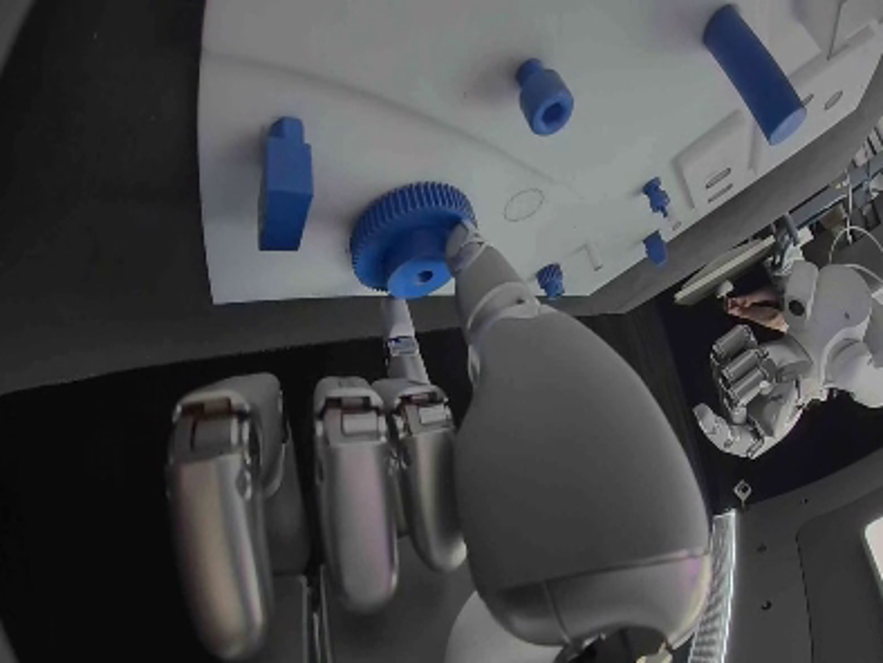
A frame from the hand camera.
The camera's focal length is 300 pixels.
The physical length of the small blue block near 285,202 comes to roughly 0.03 metres.
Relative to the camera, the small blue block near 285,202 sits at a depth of 0.06 metres.
